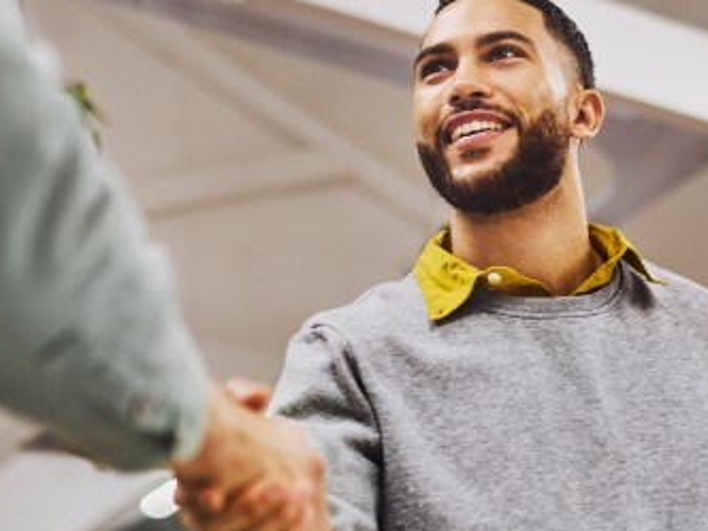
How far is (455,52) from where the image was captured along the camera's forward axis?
165cm

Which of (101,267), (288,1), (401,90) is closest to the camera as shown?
(101,267)

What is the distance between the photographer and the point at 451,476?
4.54 feet

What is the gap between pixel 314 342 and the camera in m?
1.47

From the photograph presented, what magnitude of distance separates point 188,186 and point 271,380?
107 cm

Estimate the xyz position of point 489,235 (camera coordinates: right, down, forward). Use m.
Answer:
(0.13, -0.03, 1.59)

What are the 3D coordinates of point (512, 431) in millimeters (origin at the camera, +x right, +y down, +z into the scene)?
(136, 142, 1418)

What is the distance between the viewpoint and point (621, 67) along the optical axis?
4360 mm

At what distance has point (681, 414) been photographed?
147 centimetres

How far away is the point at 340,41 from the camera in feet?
15.9

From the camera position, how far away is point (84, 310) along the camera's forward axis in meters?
0.60

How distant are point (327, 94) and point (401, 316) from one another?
484 centimetres

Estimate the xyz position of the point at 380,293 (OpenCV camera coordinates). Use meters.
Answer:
(0.03, 0.03, 1.58)

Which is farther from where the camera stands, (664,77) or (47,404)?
(664,77)

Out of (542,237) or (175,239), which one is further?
(175,239)

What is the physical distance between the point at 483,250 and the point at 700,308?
22 cm

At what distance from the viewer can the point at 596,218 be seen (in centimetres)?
566

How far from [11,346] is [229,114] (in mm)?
5785

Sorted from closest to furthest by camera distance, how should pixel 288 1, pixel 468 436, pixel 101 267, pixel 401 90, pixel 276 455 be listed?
pixel 101 267 → pixel 276 455 → pixel 468 436 → pixel 288 1 → pixel 401 90

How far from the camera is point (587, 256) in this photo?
5.34 ft

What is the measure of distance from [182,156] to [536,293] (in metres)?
4.83

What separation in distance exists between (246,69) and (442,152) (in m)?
4.79

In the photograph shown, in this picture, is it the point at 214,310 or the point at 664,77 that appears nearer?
the point at 664,77
